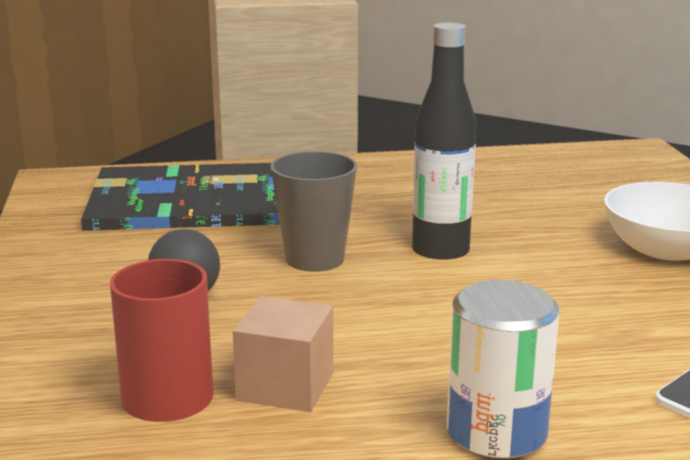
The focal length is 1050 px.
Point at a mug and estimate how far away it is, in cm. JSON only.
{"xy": [162, 339], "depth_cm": 76.0}
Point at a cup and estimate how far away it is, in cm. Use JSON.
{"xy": [314, 207], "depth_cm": 99.5}
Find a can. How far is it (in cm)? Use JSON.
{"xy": [502, 368], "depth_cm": 71.0}
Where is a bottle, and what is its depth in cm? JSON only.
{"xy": [444, 153], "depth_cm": 101.3}
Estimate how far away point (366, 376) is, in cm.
84.8
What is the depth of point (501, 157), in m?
1.352
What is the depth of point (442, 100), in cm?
100.3
